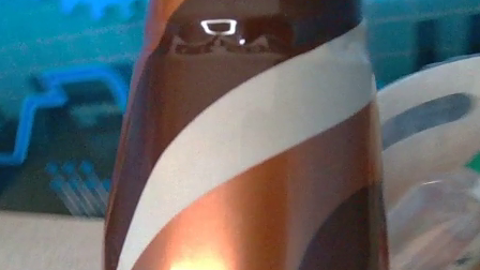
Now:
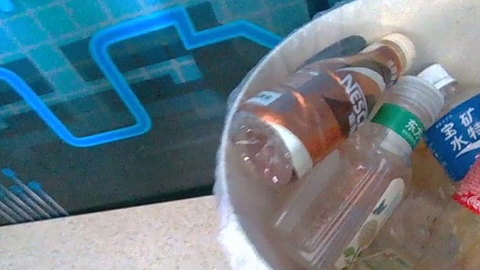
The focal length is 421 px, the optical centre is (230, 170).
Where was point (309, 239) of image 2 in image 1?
out of view
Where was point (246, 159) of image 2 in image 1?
hidden
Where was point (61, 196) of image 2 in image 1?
hidden
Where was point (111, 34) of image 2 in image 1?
hidden
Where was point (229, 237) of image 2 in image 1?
hidden
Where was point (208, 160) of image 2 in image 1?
hidden
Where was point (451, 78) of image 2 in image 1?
out of view
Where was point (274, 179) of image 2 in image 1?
hidden
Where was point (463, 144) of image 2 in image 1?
out of view
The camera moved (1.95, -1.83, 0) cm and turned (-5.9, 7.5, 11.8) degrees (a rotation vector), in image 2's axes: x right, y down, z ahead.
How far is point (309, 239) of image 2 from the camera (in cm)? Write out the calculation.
Match in image 1: out of view, so can't triangulate
Estimated depth ≈ 28.5 cm
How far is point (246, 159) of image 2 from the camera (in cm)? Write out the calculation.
Match in image 1: hidden, so can't triangulate
Estimated depth ≈ 27.6 cm
